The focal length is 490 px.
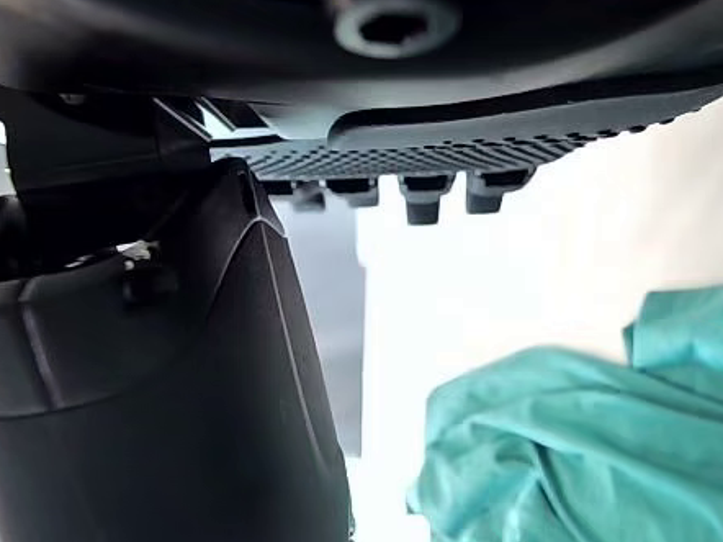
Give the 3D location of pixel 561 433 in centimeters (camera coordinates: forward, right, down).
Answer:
(28.3, 11.1, 9.0)

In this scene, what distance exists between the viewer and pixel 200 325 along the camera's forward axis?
56mm

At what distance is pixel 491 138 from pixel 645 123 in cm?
2.2

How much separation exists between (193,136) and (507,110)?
4.2 centimetres

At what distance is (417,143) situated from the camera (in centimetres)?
8.0

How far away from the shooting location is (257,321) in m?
0.07

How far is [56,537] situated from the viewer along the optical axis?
0.06 meters

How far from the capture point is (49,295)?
0.153 feet

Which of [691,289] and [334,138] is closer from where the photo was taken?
[334,138]

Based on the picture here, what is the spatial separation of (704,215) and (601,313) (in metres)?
0.07

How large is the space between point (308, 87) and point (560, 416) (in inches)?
10.84

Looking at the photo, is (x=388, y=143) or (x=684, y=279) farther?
(x=684, y=279)

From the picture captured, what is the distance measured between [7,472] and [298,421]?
35 mm

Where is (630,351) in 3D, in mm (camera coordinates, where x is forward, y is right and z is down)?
(251, 132, 39)

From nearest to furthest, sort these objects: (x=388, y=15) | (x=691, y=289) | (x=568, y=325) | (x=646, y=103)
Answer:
(x=388, y=15), (x=646, y=103), (x=691, y=289), (x=568, y=325)

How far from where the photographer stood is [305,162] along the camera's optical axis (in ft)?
0.30

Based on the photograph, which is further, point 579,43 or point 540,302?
point 540,302

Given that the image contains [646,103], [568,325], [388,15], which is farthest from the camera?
[568,325]

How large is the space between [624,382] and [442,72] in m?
0.24

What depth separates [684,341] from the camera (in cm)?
22.1

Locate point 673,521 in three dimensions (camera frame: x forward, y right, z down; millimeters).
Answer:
(223, 134, 108)

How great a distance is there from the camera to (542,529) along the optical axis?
292mm

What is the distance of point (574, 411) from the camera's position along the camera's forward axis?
27.4cm
